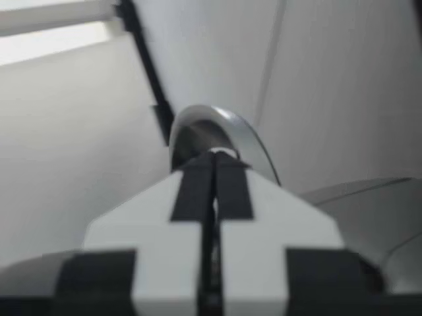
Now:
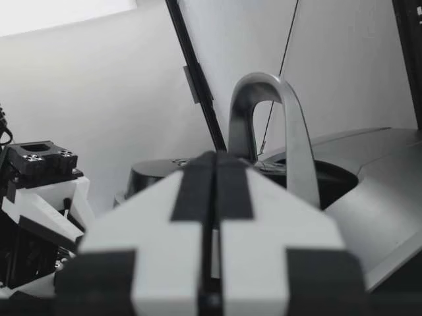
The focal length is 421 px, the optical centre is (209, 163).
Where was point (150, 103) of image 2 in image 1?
[114, 147]
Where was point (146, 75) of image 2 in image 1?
[110, 116]
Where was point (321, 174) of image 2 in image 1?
hidden
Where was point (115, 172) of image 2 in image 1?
[73, 228]
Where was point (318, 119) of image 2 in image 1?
[306, 166]
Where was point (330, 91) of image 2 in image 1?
[321, 132]
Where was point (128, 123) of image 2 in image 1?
[89, 170]
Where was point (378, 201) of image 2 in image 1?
out of view
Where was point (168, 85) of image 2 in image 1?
[135, 127]
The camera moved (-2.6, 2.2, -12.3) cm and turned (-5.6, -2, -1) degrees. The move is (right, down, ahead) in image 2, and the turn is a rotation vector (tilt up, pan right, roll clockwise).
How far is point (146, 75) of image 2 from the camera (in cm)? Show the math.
In image 1: (110, 116)
Lens distortion: small
Corrected for the turn = (110, 116) rotated by (5.6, 2, 1) degrees = (125, 73)
Shift in x = 125 - 146 = -21 px
Pixels from centre = 125 - 209 = -84 px
Depth = (focal length * move right - pixels from centre * move ahead) / shift = (421 * (-2.6) - (-84) * (-12.3)) / (-21) = (-1094.6 - 1033.2) / (-21) = -2127.8 / (-21) = 101.3 cm
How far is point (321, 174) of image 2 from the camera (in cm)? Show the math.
In image 1: hidden, so can't triangulate
Depth: about 32.8 cm
